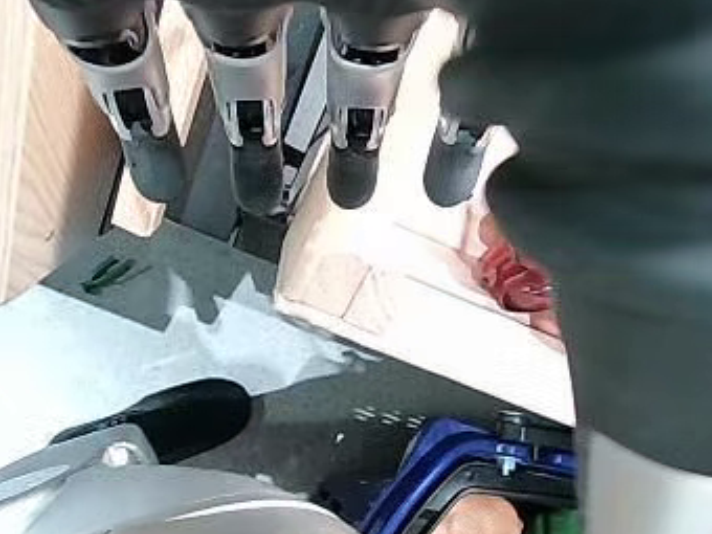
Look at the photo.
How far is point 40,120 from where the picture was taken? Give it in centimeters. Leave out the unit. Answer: 21.2
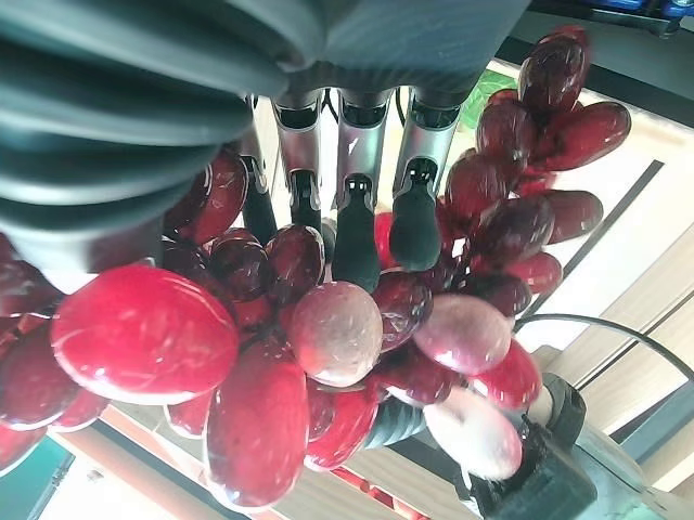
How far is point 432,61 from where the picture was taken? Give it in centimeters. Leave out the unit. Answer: 7.0
